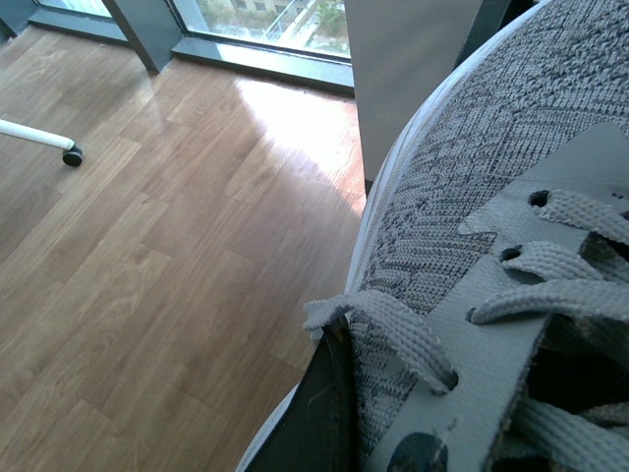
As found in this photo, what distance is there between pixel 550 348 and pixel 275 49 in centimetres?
128.6

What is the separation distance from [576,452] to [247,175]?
97.7 cm

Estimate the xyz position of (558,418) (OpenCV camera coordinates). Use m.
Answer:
(0.041, 0.030, 0.066)

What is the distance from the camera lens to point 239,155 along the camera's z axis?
1034mm

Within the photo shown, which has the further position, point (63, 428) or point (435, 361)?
point (63, 428)

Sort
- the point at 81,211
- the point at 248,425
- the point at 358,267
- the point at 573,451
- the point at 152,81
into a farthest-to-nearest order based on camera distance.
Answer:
the point at 152,81, the point at 81,211, the point at 248,425, the point at 358,267, the point at 573,451

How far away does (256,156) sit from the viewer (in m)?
1.017

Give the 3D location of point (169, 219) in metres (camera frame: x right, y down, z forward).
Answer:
(-0.363, -0.055, 0.983)

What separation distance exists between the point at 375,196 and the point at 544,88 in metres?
0.056

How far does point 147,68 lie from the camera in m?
1.325

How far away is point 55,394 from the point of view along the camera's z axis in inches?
31.90

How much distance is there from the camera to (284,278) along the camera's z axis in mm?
837

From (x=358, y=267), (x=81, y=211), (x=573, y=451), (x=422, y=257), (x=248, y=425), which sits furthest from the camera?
(x=81, y=211)

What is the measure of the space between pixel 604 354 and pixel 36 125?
5.274 feet

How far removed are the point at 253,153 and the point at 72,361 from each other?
636mm

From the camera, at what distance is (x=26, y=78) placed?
145.7 centimetres

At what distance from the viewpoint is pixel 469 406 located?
2.57 inches

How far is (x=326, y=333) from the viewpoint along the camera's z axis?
0.079 metres

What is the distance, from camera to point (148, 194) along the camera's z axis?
1040 mm

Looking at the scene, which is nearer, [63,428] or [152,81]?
[63,428]

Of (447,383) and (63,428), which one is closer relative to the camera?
(447,383)

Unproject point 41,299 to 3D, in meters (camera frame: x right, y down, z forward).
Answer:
(-0.661, 0.140, 0.942)

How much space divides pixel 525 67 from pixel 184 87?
1309mm
